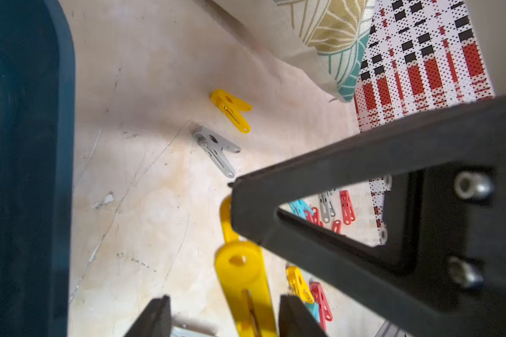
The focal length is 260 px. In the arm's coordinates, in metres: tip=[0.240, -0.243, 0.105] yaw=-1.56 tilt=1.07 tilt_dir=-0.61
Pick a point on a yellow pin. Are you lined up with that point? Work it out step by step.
Yellow pin: pixel (242, 278)
Spot straight below the gripper: (223, 310)
Gap right in the picture: about -0.008 m (measured parallel to the ground, though from here the point appears right of the landing spot)
Gap up in the picture: about 0.011 m
Picture right, in the arm's axes = (cos(yaw), sin(yaw)) = (cos(-1.56), sin(-1.56)) = (0.011, -1.000)
Picture up, in the arm's axes = (-sin(yaw), cos(yaw)) = (1.000, 0.011)
Move = gap right * picture right + gap up * picture up = -0.008 * (0.011, -1.000) + 0.011 * (1.000, 0.011) = (0.011, 0.008) m
Goal = tip + move = (0.240, -0.243) + (0.011, 0.008) = (0.251, -0.235) m
Length of the move = sqrt(0.011^2 + 0.008^2) = 0.014 m
Lined up (within 0.02 m)? 0.014 < 0.02, so yes
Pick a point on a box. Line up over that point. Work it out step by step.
Box: pixel (66, 138)
Spot straight below the gripper: (223, 310)
Gap right in the picture: about -0.053 m
Gap up in the picture: about 0.056 m
Picture right, in the arm's axes = (cos(yaw), sin(yaw)) = (cos(-1.56), sin(-1.56)) = (0.011, -1.000)
Picture up, in the arm's axes = (-sin(yaw), cos(yaw)) = (1.000, 0.011)
Move = gap right * picture right + gap up * picture up = -0.053 * (0.011, -1.000) + 0.056 * (1.000, 0.011) = (0.055, 0.054) m
Goal = tip + move = (0.240, -0.243) + (0.055, 0.054) = (0.295, -0.189) m
Length of the move = sqrt(0.055^2 + 0.054^2) = 0.077 m
Lined up to begin with (within 0.02 m)? 0.077 >= 0.02, so no
